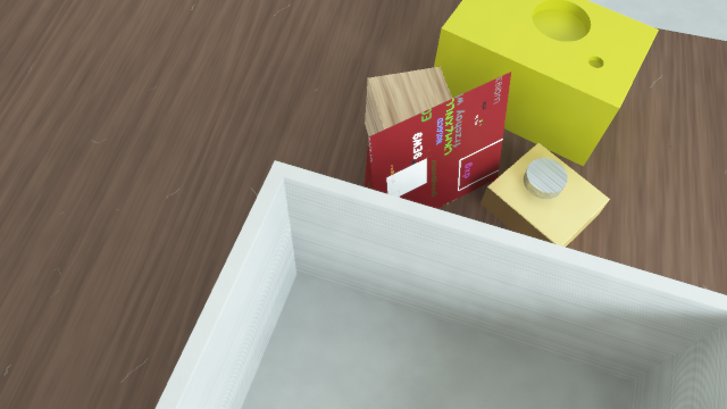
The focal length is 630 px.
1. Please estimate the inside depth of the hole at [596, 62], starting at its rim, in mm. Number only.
4
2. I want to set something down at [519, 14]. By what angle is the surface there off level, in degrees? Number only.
0
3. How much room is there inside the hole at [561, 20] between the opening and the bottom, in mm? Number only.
9
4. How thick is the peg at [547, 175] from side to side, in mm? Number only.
27
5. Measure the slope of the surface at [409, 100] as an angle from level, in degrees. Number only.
0
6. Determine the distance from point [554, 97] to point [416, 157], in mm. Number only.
110
